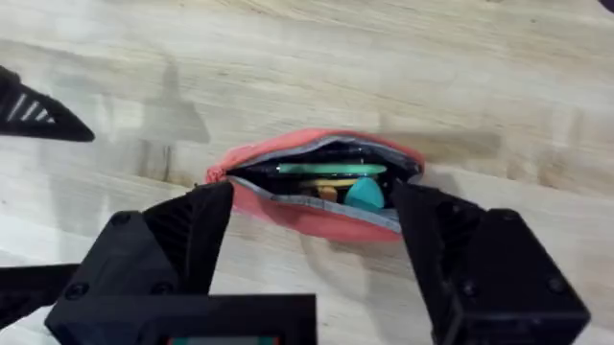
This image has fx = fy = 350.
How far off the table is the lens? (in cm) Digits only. 41.4
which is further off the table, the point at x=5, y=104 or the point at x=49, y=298 point at x=5, y=104
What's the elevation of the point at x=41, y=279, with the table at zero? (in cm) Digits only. 19.3
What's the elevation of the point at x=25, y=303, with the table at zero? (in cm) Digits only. 20.3
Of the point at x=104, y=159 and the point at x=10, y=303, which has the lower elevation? point at x=104, y=159
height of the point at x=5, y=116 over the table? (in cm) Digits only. 22.5
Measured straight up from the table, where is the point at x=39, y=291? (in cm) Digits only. 19.8
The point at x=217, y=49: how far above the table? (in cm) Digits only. 0.0
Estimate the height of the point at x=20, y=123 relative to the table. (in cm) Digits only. 21.9
